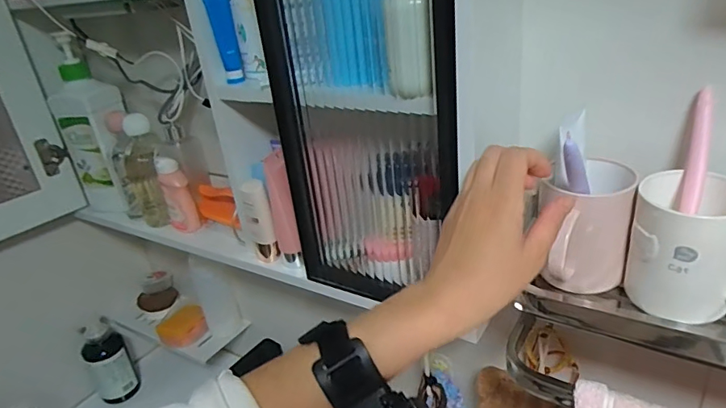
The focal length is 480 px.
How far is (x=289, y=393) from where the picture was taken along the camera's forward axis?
30.3 cm

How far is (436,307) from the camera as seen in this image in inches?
12.29

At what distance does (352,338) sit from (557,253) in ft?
0.586

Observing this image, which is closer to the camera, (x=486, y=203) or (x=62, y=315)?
(x=486, y=203)

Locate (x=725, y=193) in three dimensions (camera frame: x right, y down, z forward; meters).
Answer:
(0.289, -0.009, 0.372)

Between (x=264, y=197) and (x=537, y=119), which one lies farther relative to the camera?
(x=264, y=197)

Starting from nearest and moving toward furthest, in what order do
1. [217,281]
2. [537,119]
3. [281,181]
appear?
[537,119], [281,181], [217,281]

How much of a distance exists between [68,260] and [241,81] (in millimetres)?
898

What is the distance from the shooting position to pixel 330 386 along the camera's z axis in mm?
301

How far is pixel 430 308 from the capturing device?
1.029 feet

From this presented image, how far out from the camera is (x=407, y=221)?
1.867 ft

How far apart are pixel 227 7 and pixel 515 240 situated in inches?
16.65

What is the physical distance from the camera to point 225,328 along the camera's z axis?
90.9 cm

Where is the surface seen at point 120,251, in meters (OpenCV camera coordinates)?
(-0.637, 0.125, 1.311)

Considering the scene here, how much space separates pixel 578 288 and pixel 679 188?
0.385 ft

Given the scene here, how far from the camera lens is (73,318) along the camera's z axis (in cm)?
135.3

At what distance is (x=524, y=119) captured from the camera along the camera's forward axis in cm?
47.1

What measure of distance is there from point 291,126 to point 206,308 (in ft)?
1.665

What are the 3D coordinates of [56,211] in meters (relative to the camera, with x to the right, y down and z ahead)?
(-0.499, 0.013, 0.818)

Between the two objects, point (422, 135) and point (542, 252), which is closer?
point (542, 252)

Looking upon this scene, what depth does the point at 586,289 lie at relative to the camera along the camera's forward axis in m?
0.422

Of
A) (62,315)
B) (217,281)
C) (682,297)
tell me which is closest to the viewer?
(682,297)

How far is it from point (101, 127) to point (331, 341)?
620 mm
